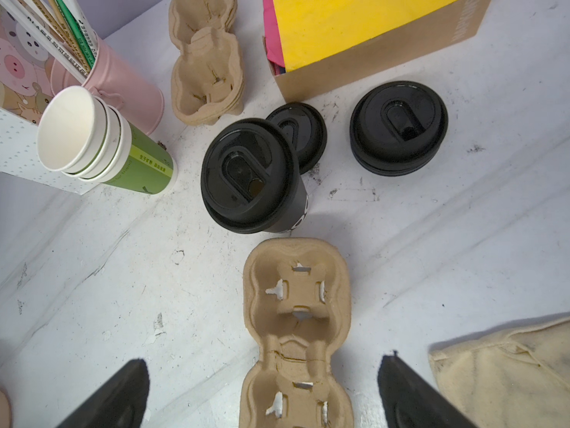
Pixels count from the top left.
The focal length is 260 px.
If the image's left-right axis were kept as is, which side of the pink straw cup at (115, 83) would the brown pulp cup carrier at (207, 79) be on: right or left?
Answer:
right
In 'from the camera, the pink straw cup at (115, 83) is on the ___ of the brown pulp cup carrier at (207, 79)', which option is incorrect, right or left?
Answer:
right
